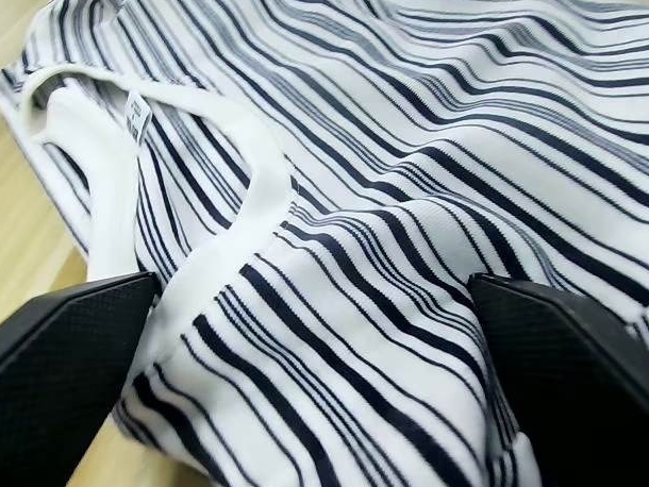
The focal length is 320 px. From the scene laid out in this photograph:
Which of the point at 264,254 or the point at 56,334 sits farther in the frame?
the point at 264,254

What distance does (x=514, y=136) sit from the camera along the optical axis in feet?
0.338

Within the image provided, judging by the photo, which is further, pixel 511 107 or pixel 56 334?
pixel 511 107

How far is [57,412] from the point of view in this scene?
0.058 m

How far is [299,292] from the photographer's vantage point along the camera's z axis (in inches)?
3.35

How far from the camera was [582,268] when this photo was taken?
0.291ft

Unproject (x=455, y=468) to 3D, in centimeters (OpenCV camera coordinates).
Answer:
(2.5, 4.2, 5.8)

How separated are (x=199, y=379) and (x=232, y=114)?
10.3 centimetres

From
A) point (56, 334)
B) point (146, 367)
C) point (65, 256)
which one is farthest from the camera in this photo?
point (65, 256)

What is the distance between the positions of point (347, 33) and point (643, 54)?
115mm

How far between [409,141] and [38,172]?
148 millimetres

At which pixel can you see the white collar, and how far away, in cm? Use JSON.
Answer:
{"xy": [267, 192], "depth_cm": 11.4}

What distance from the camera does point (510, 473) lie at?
6.3 centimetres

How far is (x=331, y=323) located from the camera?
0.082 m

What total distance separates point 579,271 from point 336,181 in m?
0.076

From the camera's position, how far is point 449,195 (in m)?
0.098

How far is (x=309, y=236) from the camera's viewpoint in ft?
0.310

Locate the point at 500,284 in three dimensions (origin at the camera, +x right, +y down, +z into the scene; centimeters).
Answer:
(4.3, 1.0, 7.9)
